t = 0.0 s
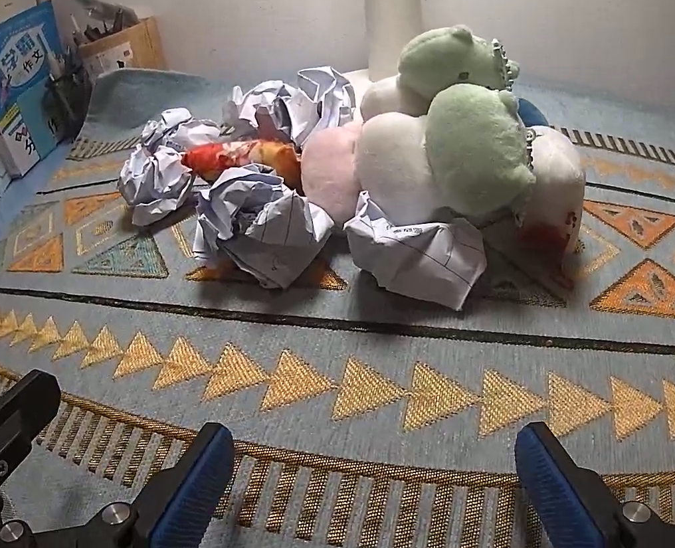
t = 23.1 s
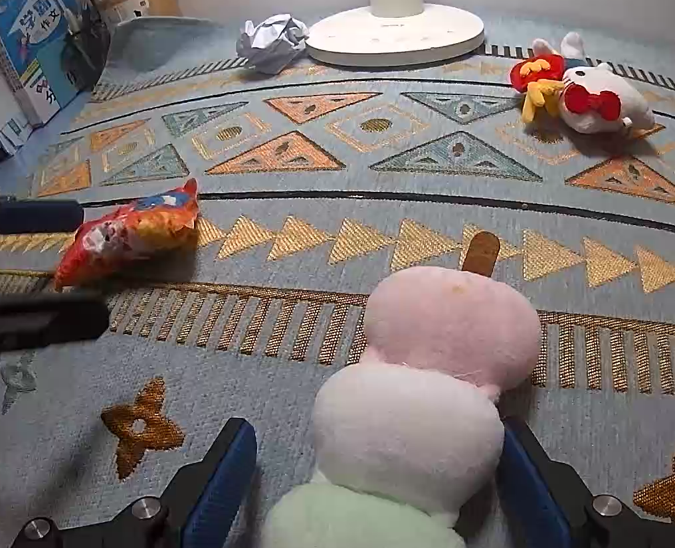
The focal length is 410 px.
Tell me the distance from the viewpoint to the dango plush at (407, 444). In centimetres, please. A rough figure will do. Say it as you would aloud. Eight centimetres.
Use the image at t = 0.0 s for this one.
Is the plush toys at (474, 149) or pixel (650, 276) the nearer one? The plush toys at (474, 149).
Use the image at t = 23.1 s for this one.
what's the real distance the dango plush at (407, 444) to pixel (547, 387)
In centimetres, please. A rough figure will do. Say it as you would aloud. Six centimetres.
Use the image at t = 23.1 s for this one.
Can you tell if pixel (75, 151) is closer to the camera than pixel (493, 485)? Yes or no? No.
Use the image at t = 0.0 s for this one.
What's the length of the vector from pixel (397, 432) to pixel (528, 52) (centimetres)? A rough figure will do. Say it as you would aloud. Thirty-seven centimetres.
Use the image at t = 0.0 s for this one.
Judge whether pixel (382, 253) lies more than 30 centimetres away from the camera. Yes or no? No.
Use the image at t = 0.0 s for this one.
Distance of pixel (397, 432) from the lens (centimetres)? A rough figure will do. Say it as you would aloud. Thirteen centimetres.
